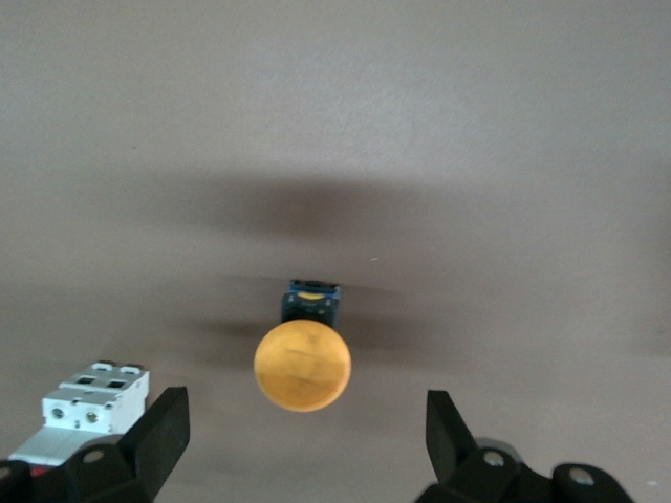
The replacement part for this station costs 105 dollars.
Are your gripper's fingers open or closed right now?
Open
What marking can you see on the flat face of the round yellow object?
Faint darker smudges
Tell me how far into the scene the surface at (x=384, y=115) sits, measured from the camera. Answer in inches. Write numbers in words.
eight inches
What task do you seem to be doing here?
I seem to be approaching the object with the round yellow top, perhaps to pick it up.
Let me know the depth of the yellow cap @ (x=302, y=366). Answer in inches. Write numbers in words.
six inches
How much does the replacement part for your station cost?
105 dollars
